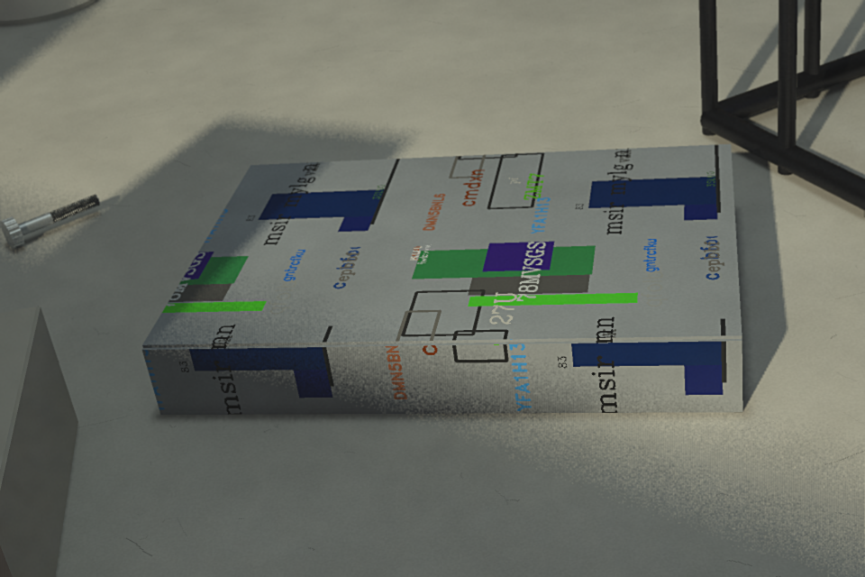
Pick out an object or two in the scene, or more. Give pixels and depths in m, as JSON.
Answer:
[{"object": "bolt", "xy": [44, 220], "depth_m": 0.524}]

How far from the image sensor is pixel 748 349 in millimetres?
403

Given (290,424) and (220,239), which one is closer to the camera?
(290,424)

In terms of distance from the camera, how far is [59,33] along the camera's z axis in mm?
738

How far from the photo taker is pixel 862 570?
320 mm

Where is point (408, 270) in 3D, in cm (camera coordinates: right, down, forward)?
(-0.7, -0.6, 41.9)

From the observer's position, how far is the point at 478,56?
0.631 m

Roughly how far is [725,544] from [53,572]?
17.4 cm

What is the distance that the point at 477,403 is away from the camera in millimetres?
391

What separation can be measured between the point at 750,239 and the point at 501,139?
0.130 meters

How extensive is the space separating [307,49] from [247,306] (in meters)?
0.285

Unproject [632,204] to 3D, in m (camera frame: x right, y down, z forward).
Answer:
(0.065, -0.027, 0.436)

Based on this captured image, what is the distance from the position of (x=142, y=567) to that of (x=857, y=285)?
0.235m

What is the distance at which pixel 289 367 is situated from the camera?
0.395 meters

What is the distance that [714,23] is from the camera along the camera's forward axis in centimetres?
50.5

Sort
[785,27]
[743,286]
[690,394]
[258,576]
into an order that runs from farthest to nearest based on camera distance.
[785,27]
[743,286]
[690,394]
[258,576]

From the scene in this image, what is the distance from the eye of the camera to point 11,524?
323 millimetres

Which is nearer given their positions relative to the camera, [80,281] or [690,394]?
[690,394]
